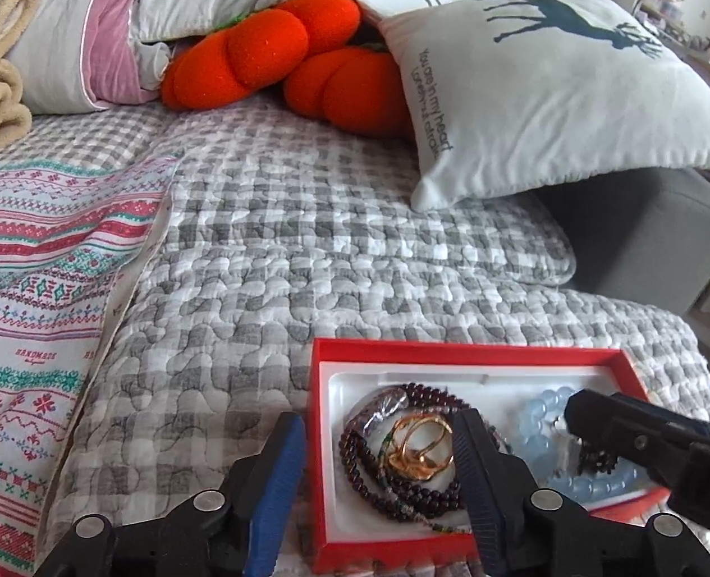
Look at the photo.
Operator: How far is it from the dark deer at (566, 17) over to the grey-and-white checked quilted bedspread at (270, 279)? Tell me briefly.
Robot: It comes to 472 millimeters.
Operator: How far is the grey-and-white checked quilted bedspread at (270, 279) from where the picture was taken? Tell me briefly.
Robot: Approximately 294 millimeters.
Operator: which is deeper the dark deer at (566, 17) or the spot at (297, 288)
Tell me briefly.
Robot: The dark deer at (566, 17) is farther.
Operator: How much distance separates the camera from the spot at (319, 386)? Tell me briefly.
Robot: It's roughly 179 millimeters from the lens.
Operator: What distance is the spot at (236, 541) from the camera at? Tell me briefly.
Robot: The depth is 66 millimeters.
Operator: How far is the spot at (319, 386) located from the spot at (650, 209)? Tell me briefly.
Robot: Just about 365 millimeters.
Operator: I'm wondering how far the spot at (297, 288) is from the spot at (357, 518). Tell me briefly.
Robot: The distance is about 179 millimeters.
